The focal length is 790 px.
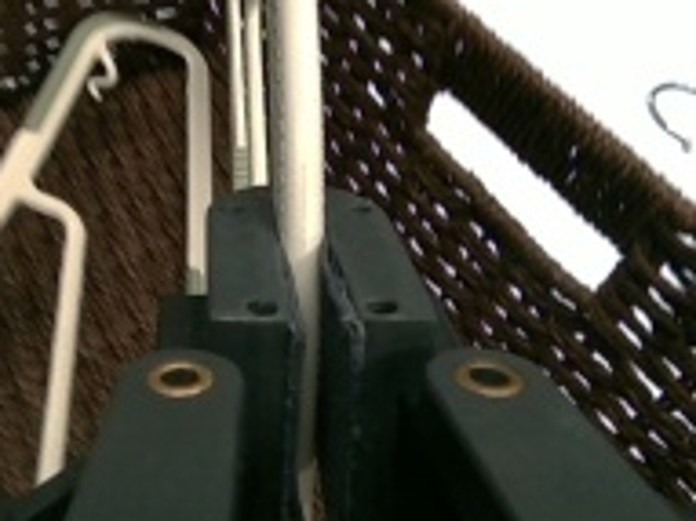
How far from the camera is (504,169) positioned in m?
0.394

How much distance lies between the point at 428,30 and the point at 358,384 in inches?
7.83

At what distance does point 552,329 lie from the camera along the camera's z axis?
0.880 feet

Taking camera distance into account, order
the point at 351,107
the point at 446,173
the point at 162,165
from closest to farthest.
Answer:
the point at 446,173, the point at 351,107, the point at 162,165

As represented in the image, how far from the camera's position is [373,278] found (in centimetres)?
8.8

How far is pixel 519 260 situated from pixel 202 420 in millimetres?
213

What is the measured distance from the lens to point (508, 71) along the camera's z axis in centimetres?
24.1

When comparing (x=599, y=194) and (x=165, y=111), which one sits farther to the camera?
(x=165, y=111)

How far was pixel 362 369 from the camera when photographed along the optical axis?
0.081m

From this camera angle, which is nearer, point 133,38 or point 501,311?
point 501,311

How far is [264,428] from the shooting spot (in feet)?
0.269

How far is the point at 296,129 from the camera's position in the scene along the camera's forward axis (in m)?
0.092

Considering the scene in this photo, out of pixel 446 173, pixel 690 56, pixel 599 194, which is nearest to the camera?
pixel 599 194

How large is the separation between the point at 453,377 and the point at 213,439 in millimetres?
24

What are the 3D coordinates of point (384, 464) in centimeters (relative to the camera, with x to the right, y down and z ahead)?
(0.3, 2.1, 8.5)

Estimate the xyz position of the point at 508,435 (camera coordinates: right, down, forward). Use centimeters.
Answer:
(1.3, 1.4, 6.9)

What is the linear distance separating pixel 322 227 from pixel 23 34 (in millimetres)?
270

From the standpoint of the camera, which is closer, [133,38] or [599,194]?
[599,194]

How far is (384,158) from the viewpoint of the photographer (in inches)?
11.88

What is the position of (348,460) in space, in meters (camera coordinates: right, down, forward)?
(0.000, 0.021, 0.084)

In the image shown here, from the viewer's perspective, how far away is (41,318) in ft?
0.917

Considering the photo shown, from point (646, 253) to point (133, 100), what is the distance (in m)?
0.226

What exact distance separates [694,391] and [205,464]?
8.08 inches
